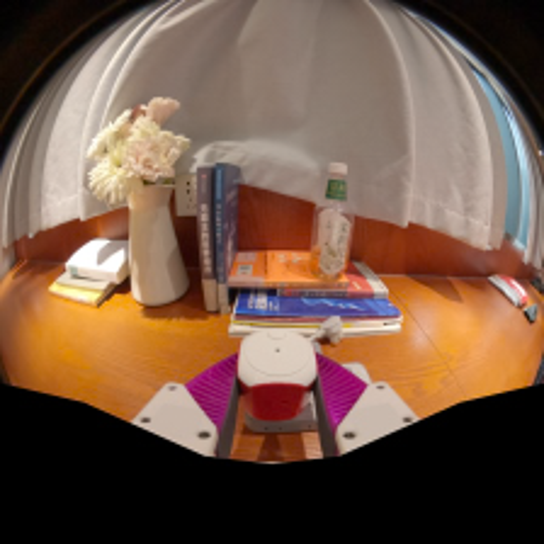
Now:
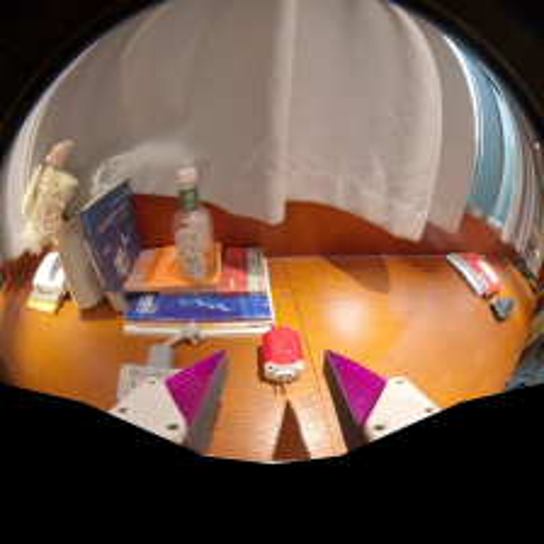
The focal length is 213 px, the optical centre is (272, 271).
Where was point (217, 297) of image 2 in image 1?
[344, 298]
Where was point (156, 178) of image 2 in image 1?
[276, 173]
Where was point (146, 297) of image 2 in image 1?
[258, 295]
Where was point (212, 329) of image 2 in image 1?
[349, 327]
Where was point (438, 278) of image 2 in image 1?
[488, 293]
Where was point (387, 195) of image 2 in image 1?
[464, 214]
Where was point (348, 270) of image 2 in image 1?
[430, 286]
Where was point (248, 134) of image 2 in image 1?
[385, 148]
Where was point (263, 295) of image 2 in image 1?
[385, 297]
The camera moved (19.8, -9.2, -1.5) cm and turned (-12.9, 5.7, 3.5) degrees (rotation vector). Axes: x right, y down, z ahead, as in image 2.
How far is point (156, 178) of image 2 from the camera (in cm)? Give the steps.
Same point in image 1: (276, 173)
Lens distortion: too large to triangulate
Depth ≈ 36.6 cm
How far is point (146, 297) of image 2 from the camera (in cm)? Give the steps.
Same point in image 1: (258, 295)
Lens distortion: too large to triangulate
Depth ≈ 38.0 cm
